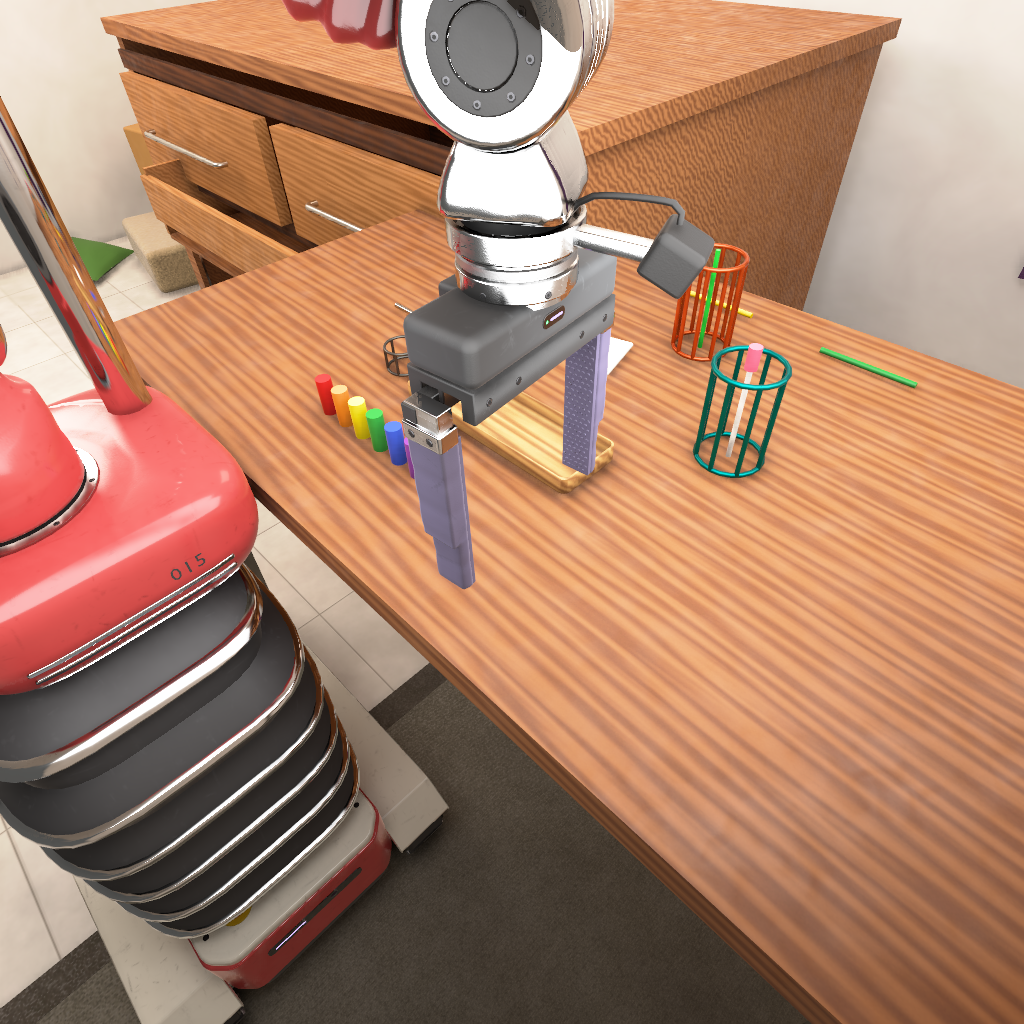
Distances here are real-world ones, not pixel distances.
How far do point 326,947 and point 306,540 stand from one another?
787 millimetres

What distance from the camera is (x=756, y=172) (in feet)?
5.06

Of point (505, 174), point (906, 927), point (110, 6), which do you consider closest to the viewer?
point (505, 174)

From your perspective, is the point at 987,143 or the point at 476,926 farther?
the point at 987,143

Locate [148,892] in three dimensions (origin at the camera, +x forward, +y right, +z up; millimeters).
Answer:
(786, -432, -452)

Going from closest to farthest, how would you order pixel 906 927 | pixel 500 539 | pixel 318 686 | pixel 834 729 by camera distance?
pixel 906 927 → pixel 834 729 → pixel 500 539 → pixel 318 686

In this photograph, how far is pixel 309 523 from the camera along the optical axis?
714 millimetres

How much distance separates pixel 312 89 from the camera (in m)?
1.45

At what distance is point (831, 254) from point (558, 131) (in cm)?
231.1

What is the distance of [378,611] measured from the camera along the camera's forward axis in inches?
26.34

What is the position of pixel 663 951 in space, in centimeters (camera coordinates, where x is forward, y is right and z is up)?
(107.9, 24.7, -71.8)

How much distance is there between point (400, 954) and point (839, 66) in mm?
2092

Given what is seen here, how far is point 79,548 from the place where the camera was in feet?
2.04

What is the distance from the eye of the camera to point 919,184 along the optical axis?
1.95 m

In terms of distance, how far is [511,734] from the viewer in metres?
0.57

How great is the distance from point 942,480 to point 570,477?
0.41 m

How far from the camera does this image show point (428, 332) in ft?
1.04

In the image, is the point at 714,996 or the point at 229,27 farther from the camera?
the point at 229,27

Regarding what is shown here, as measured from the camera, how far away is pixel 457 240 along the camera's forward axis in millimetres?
311

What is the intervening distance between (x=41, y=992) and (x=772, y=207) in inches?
86.37

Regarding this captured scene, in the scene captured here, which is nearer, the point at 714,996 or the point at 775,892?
the point at 775,892

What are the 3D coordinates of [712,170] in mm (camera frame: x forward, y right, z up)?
(1409, 428, 729)

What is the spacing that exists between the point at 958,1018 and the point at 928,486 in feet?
1.65
